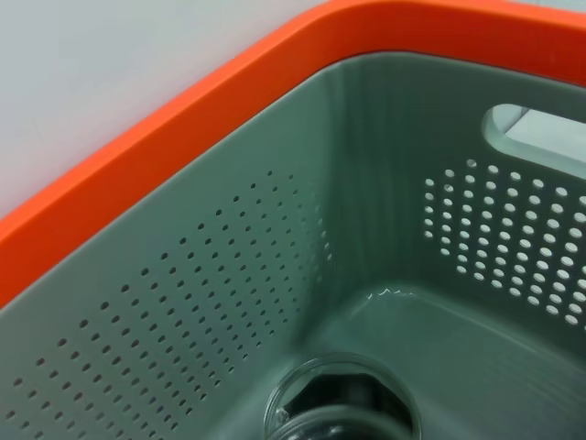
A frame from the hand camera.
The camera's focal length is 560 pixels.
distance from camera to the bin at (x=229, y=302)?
~27.3 cm
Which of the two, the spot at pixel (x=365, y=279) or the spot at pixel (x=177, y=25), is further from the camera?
the spot at pixel (x=365, y=279)
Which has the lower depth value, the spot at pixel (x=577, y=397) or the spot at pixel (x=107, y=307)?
the spot at pixel (x=107, y=307)
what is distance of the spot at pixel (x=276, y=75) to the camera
~22.8 cm
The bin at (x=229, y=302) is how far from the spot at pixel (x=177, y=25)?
~13.0 cm
